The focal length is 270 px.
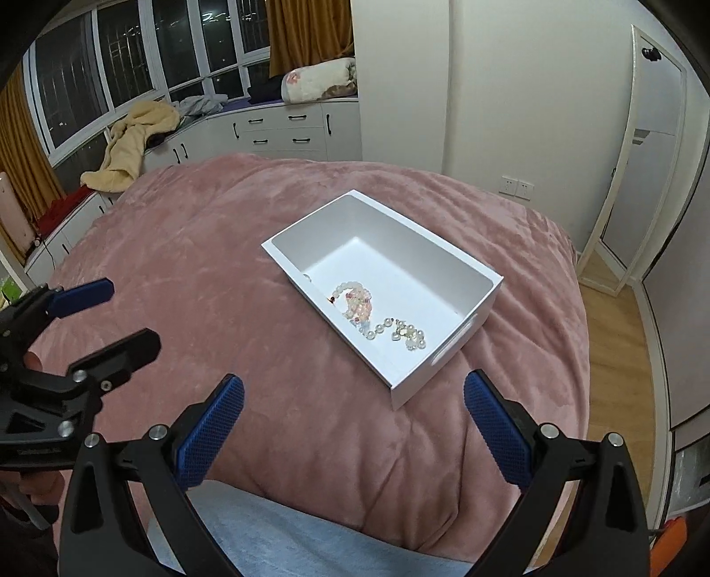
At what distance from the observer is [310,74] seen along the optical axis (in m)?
1.16

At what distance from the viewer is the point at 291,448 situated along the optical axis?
284mm

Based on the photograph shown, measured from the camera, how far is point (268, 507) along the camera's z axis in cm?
21.3

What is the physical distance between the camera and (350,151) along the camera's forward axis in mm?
1503

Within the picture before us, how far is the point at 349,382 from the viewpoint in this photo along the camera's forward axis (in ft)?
1.10

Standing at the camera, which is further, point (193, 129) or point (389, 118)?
point (193, 129)

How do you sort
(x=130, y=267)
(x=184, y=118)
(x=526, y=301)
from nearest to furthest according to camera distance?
(x=526, y=301) < (x=130, y=267) < (x=184, y=118)

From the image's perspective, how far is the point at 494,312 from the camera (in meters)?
0.37

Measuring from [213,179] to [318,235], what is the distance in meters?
0.49

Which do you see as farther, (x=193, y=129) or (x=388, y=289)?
(x=193, y=129)

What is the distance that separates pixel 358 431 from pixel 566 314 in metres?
0.34

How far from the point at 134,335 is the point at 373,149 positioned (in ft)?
4.13

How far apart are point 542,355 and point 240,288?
490 millimetres

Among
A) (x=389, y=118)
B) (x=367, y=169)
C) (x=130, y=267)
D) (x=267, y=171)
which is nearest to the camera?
(x=130, y=267)

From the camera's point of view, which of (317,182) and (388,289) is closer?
(388,289)

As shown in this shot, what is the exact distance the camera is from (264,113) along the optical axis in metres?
1.47

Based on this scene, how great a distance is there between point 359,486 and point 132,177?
191.5 cm

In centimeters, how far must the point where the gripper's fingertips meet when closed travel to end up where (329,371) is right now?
22.9

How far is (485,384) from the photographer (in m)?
0.10

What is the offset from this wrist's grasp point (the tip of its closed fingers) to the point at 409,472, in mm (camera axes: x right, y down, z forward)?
(60, 161, 123)

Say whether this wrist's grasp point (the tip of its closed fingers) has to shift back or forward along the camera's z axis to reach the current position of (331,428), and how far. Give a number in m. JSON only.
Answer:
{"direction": "forward", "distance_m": 0.169}

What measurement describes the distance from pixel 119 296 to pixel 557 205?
169.2 centimetres

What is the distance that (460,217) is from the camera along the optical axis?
1.646 feet

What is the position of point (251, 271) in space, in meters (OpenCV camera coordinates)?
(-0.190, -0.043, 0.479)

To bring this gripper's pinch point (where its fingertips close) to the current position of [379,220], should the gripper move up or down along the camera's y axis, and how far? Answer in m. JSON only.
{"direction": "up", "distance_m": 0.152}

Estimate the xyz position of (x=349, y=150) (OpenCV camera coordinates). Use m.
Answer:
(-0.032, -0.878, 1.503)

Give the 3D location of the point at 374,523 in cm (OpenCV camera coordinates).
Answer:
(2.2, 25.1, 22.0)
